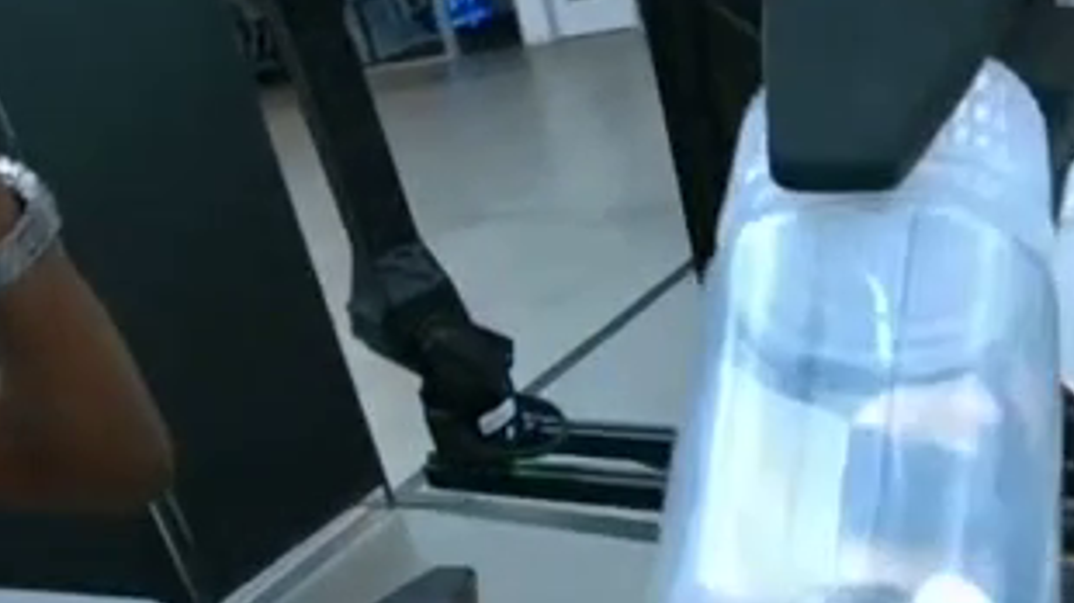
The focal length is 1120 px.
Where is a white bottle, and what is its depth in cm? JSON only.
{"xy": [857, 594], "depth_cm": 8.7}
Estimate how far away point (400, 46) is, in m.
5.605
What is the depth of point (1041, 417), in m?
0.094
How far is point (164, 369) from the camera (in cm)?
214.6
